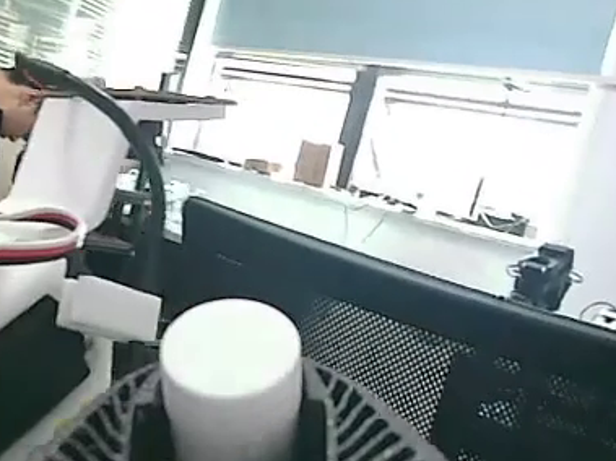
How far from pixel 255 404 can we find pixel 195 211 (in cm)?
45.8

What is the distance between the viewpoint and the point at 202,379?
0.353 feet

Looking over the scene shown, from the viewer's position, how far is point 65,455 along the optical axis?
0.096 m

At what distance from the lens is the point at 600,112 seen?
1.925 meters

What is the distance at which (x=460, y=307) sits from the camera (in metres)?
0.465

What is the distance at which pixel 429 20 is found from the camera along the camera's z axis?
222.4cm

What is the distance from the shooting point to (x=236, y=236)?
54.0 cm

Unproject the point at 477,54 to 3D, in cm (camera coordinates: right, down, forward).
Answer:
(47.9, -50.0, 213.6)

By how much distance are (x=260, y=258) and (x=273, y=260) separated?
11 millimetres

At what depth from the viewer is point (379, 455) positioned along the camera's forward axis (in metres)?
0.098

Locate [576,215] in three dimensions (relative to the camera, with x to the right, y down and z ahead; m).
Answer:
(0.698, -0.039, 1.957)

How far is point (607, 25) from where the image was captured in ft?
6.322

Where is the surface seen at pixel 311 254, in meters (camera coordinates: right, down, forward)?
(0.002, 0.016, 0.512)

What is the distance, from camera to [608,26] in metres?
1.924

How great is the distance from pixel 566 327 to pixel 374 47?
2001mm
